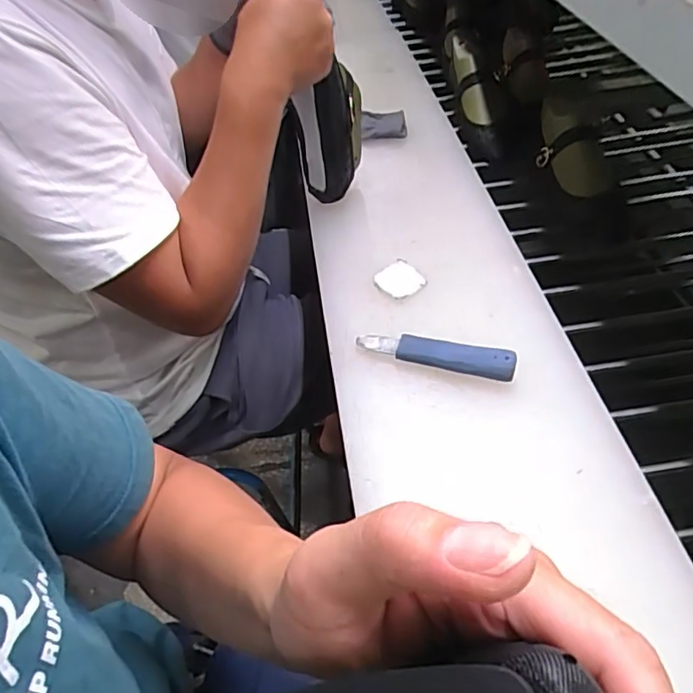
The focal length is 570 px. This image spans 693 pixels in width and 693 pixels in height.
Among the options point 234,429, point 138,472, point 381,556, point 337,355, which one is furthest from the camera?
point 234,429

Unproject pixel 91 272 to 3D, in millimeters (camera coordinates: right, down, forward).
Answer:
(-205, -59, 459)

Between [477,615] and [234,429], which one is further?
[234,429]

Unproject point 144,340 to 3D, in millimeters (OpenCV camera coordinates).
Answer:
(-238, -7, 674)

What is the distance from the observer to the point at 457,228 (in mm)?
761

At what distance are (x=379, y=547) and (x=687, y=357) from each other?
864 mm

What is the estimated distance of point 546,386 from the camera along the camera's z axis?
53.8 centimetres

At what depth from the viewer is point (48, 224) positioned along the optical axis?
43.6 centimetres

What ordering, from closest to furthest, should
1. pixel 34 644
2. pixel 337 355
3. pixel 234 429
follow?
pixel 34 644 < pixel 337 355 < pixel 234 429

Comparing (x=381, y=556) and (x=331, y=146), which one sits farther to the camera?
(x=331, y=146)

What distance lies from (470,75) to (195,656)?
91.2 centimetres

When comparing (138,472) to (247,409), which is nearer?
(138,472)

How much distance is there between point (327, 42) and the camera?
527 millimetres

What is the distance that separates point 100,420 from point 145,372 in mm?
344

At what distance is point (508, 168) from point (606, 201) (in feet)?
0.588

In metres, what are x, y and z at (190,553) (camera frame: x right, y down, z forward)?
(-0.086, 0.115, 0.317)

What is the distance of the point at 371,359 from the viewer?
1.914 ft

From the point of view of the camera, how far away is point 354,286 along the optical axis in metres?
0.662

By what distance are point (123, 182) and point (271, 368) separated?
1.209ft

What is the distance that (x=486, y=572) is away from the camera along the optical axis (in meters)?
0.134

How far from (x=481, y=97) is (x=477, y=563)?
37.53 inches

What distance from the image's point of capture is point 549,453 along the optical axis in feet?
1.623

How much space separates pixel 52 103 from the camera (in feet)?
1.363
